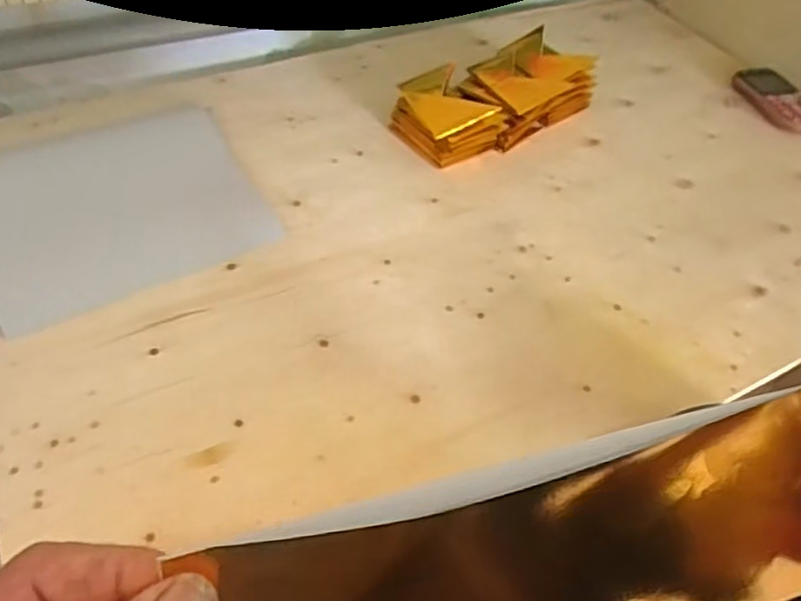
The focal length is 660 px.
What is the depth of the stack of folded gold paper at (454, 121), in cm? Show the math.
Edges: (406, 80), (484, 152)
Actual size ≈ 11.7 cm
Size in the image = √((484 - 406)² + (152 - 80)²) = 106 px
Distance from the camera = focal length × actual size / size in the image = 660 × 11.7 / 106 = 72.8 cm
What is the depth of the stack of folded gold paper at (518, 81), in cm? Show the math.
Edges: (456, 88), (595, 59)
Actual size ≈ 16.7 cm
Size in the image = √((595 - 456)² + (88 - 59)²) = 142 px
Distance from the camera = focal length × actual size / size in the image = 660 × 16.7 / 142 = 77.6 cm
